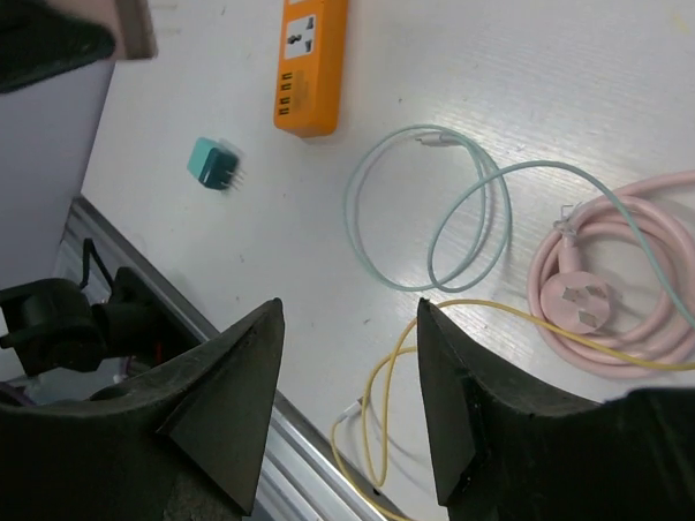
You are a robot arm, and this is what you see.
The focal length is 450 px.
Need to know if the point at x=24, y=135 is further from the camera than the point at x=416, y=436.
Yes.

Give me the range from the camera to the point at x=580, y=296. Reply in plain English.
The depth of the point at x=580, y=296 is 10.0in.

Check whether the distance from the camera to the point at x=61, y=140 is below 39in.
Yes.

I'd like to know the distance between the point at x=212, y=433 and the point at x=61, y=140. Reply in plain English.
Straight-line distance, the point at x=212, y=433 to the point at x=61, y=140: 28.5in.

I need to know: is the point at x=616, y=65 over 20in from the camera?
No.

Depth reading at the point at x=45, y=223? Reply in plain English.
From where the picture was taken, the point at x=45, y=223 is about 27.4in away.

